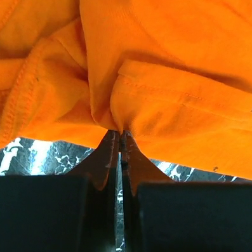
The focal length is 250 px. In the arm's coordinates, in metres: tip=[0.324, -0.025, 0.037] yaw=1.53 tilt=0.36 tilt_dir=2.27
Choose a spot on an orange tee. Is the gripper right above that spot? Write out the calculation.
Orange tee: pixel (174, 45)
Going straight down, the gripper lands at: (117, 126)
Gap right in the picture ≈ 0.032 m
Gap up in the picture ≈ 0.051 m
Picture right, in the arm's axes = (cos(yaw), sin(yaw)) = (cos(1.53), sin(1.53)) = (0.041, 0.999)
Picture up, in the arm's axes = (-sin(yaw), cos(yaw)) = (-0.999, 0.041)
Move = gap right × picture right + gap up × picture up = 0.032 × (0.041, 0.999) + 0.051 × (-0.999, 0.041) = (-0.050, 0.034) m
Target = tip + move = (0.324, -0.025) + (-0.050, 0.034) = (0.274, 0.009) m
Length of the move = √((-0.050)² + 0.034²) = 0.060 m
Lined up (within 0.02 m)? 0.060 ≥ 0.02, so no
